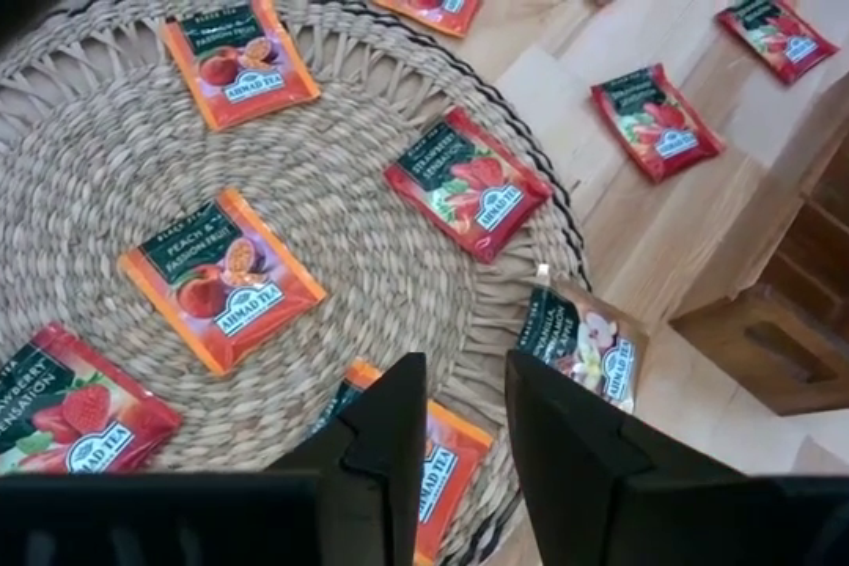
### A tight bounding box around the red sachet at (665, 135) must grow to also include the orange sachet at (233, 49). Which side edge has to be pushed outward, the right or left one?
Left.

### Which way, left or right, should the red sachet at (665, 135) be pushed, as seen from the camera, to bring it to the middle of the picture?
Left.

